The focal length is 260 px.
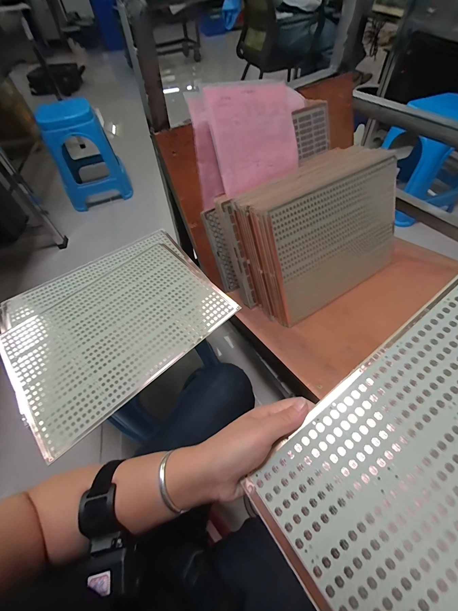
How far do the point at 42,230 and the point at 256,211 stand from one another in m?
1.252

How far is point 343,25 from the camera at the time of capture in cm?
68.0

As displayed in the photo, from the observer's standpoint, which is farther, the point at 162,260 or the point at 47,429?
the point at 162,260

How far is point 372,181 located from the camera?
634 mm

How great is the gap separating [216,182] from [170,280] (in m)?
0.296

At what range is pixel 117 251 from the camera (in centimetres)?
65.8

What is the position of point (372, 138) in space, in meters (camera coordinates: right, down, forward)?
(0.929, -1.080, 1.693)

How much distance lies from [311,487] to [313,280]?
0.505 m

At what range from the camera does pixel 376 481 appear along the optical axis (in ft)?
0.729

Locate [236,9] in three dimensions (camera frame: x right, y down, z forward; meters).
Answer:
(0.048, -1.871, 1.655)

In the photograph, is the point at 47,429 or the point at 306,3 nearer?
the point at 47,429

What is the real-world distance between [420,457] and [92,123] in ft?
6.296

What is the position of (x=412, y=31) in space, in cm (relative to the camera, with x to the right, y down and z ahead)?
(94.7, -140.9, 135.0)

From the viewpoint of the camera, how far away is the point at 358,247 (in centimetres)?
69.5

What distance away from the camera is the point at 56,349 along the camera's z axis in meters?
0.501

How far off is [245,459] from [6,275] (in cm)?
149.8

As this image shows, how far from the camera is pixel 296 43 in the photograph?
174.6 centimetres

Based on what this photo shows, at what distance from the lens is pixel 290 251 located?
590 mm

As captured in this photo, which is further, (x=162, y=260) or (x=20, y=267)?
(x=20, y=267)

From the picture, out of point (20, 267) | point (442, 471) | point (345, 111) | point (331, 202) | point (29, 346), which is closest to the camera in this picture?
point (442, 471)

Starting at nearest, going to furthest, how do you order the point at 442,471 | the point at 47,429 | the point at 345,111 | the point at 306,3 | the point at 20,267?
the point at 442,471 → the point at 47,429 → the point at 345,111 → the point at 20,267 → the point at 306,3

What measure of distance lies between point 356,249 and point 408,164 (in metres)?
1.200

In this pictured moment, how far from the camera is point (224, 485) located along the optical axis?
23.7 cm
